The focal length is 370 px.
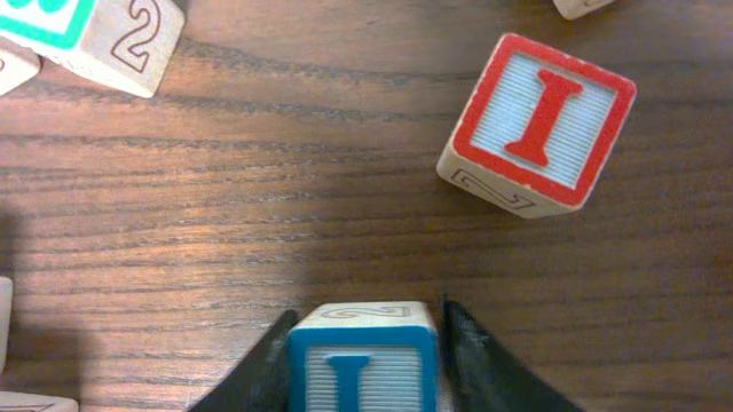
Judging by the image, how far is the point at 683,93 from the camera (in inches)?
4.07

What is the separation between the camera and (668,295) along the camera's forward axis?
9.8cm

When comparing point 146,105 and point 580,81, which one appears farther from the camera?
point 146,105

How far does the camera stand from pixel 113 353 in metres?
0.111

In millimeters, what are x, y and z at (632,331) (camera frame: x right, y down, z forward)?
(72, 34, 98)

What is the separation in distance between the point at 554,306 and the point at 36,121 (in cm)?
17.1

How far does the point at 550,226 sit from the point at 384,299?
0.051 meters

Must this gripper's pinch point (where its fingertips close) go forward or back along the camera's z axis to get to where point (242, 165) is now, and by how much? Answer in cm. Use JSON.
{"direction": "forward", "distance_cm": 1.9}

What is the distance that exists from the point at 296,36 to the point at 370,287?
0.265 feet

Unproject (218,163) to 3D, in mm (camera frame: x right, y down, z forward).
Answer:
(-44, -13, 114)

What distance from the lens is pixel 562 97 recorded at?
7.6 centimetres

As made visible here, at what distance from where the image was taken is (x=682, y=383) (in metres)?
0.096

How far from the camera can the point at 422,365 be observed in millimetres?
72

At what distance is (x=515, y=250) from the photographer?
0.103 meters

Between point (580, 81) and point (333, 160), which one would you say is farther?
point (333, 160)

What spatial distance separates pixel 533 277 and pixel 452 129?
47 mm

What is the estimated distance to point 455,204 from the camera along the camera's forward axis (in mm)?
106

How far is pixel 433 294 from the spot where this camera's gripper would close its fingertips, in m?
0.024

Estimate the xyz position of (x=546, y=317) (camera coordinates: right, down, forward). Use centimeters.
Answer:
(5.0, 3.1, 10.1)

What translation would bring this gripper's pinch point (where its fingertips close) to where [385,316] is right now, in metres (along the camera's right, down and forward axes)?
(0.005, -0.010, -0.011)

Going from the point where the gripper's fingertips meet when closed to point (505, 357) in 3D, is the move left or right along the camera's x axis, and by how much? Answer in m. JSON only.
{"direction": "right", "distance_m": 0.026}

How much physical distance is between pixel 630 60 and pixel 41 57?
0.186m

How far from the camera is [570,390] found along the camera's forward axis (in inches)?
3.86

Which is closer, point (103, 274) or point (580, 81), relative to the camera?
point (580, 81)
